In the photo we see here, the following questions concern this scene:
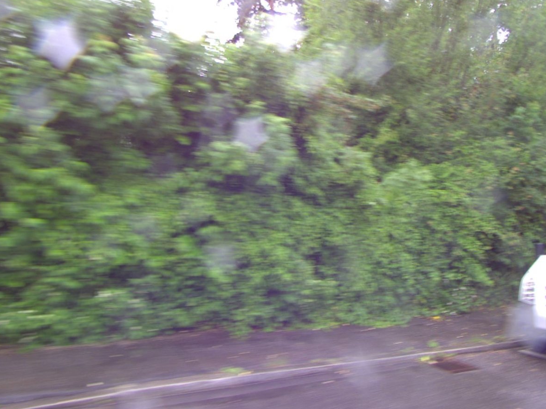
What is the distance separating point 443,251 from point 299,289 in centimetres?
359

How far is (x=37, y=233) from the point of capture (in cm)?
502

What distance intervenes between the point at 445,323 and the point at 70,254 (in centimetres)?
602

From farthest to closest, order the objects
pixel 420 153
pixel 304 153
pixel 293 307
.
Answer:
pixel 420 153 → pixel 304 153 → pixel 293 307

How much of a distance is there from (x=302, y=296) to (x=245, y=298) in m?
1.00

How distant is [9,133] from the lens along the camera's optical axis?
5138 mm

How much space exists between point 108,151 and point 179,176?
971 millimetres

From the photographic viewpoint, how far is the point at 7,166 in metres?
4.89

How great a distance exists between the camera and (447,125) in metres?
9.62

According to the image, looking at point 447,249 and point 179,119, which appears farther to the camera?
point 447,249

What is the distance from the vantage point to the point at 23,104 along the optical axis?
5.27 m

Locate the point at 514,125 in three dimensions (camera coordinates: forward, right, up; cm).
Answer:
(918, 476, 149)

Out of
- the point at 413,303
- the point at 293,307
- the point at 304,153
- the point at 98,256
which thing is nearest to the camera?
the point at 98,256

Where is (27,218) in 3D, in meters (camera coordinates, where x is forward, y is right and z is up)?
(5.17, -2.79, -0.16)

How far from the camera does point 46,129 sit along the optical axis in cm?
542

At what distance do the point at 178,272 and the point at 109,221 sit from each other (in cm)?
108

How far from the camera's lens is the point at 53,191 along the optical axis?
5.23m

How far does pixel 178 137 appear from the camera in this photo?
6.61 m

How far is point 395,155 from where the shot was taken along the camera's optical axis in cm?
981

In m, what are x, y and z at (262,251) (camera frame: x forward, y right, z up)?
(6.36, -0.16, -0.64)

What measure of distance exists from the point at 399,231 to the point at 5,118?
6.15 metres

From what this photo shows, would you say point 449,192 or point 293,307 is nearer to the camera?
point 293,307

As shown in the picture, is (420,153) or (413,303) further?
(420,153)
